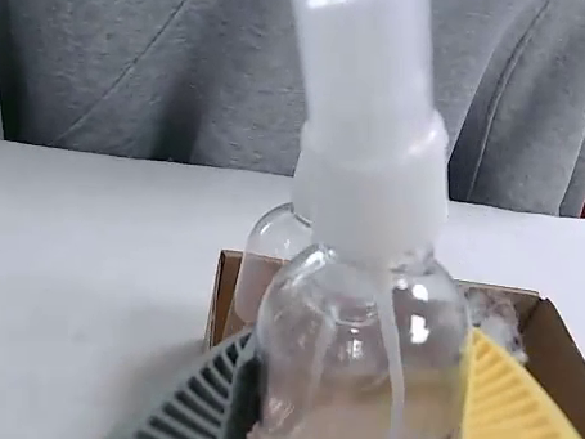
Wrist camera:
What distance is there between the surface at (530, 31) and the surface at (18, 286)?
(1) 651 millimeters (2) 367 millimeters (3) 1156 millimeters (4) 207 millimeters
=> (2)
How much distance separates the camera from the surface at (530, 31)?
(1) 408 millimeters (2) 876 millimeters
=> (1)
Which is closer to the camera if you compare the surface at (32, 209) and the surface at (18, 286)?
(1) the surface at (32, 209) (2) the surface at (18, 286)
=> (2)
